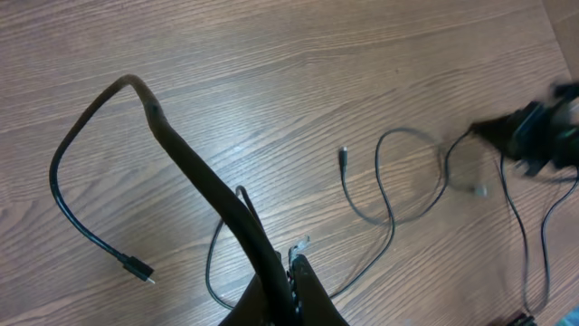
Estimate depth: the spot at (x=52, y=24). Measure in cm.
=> Around 38.7 cm.
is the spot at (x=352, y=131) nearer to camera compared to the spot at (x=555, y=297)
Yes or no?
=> Yes
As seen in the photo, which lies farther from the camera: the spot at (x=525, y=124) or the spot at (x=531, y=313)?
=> I think the spot at (x=531, y=313).
